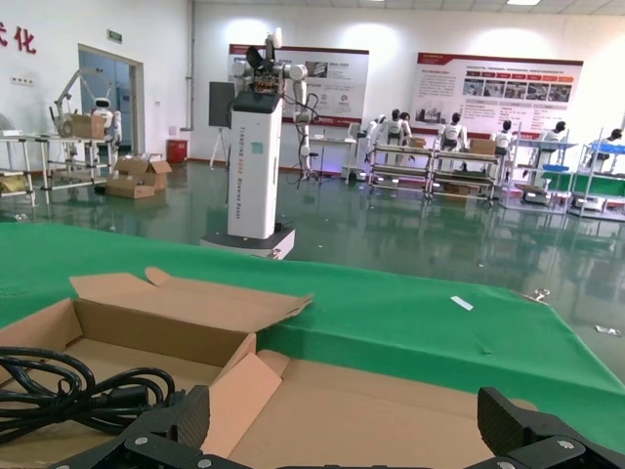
How much greater is the camera distance to pixel (231,17) than to pixel (52,399)?
Answer:
Around 6.08 m
So how far is pixel (52,399) from pixel (200,45)?
Answer:
Around 7.42 m
Let me know the depth of pixel (317,128).
Answer:
Around 6.54 m
What distance is pixel (261,436) from the camera at?
Answer:
Around 0.34 m
Given pixel (200,45) and pixel (249,184), return the one farther from the camera.
Answer:
Pixel (200,45)
What's the depth to pixel (29,190)?
Answer:
Around 4.11 m
How far does pixel (261,436) sit from pixel (231,17)?
Answer:
Around 7.35 m
